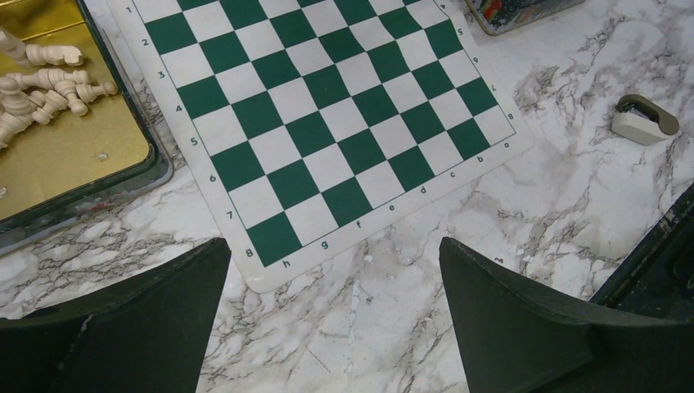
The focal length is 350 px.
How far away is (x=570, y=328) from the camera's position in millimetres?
63

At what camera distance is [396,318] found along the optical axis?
1.046 ft

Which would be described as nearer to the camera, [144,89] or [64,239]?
[64,239]

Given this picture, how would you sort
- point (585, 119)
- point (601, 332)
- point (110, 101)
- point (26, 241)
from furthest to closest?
point (585, 119), point (110, 101), point (26, 241), point (601, 332)

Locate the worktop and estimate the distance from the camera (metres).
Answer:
[409, 282], 0.328 metres

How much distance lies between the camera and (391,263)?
1.079 ft

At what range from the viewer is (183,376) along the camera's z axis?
108 mm

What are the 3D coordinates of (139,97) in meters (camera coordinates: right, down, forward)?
(-0.191, -0.094, 0.319)

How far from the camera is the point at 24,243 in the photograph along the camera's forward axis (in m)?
0.28

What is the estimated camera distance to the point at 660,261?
1.262ft

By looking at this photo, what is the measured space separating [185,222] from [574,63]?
0.47 meters

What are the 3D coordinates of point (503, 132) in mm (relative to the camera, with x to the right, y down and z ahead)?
(166, -74, 383)

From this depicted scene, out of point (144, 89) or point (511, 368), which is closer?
point (511, 368)

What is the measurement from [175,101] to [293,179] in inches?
5.10

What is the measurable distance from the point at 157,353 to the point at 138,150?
262mm

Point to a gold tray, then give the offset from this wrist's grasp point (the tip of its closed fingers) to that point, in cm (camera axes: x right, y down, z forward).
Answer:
(82, 164), offset (-21.8, -5.0, 14.5)

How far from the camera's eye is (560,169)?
1.271 ft

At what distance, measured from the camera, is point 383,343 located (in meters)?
0.31

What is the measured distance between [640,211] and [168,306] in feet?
1.58
